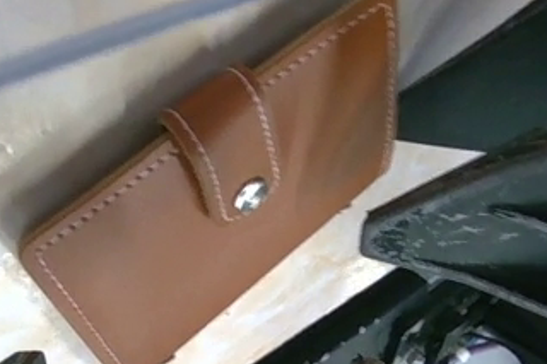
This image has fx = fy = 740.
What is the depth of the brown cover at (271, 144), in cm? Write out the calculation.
Physical size ≈ 10.5 cm
Edge pixels: (69, 319), (396, 37)
Size in the image = √((396 − 69)² + (319 − 37)²) = 432 px
Depth = focal length × physical size / size in the image = 740 × 10.5 / 432 = 18.0 cm
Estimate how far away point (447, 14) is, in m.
0.22
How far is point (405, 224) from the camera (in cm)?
18.5
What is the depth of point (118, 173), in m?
0.16
